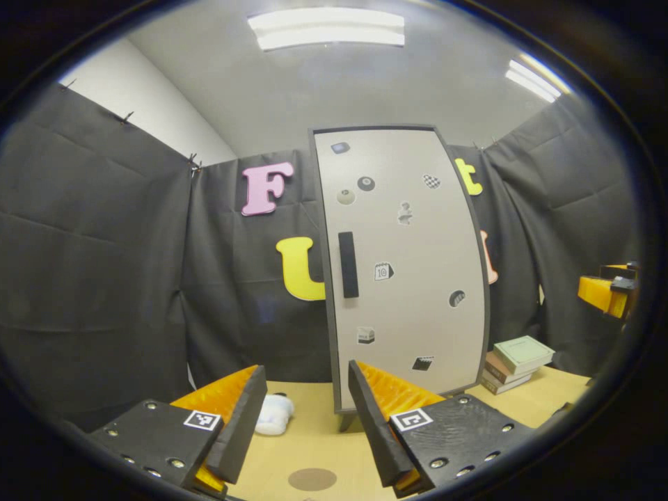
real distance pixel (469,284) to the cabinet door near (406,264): 16.2 centimeters
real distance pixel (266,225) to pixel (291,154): 49.9 centimeters
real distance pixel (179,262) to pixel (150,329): 40.9 centimeters
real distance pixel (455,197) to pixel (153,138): 134.3 centimeters
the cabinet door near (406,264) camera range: 44.1 centimeters
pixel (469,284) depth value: 42.3 centimeters
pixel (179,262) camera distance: 89.5 centimeters
